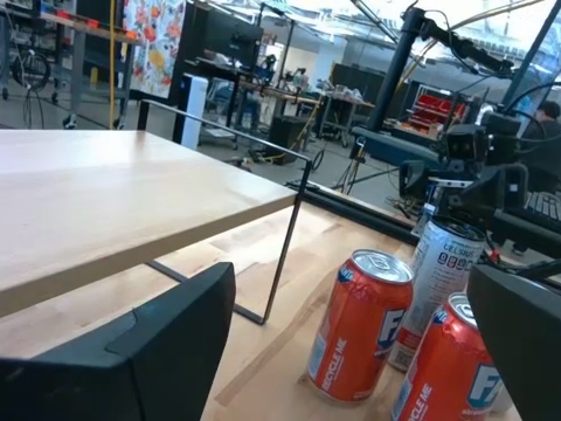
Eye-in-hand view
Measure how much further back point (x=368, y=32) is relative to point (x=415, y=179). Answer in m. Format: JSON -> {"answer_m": 3.359}
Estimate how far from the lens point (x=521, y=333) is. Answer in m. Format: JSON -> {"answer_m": 0.078}
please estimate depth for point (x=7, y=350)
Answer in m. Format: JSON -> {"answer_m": 0.307}
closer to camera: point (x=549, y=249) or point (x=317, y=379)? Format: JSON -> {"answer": "point (x=317, y=379)"}
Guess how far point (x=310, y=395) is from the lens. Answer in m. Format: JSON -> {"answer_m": 0.322}
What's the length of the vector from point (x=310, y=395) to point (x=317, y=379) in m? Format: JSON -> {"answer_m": 0.014}
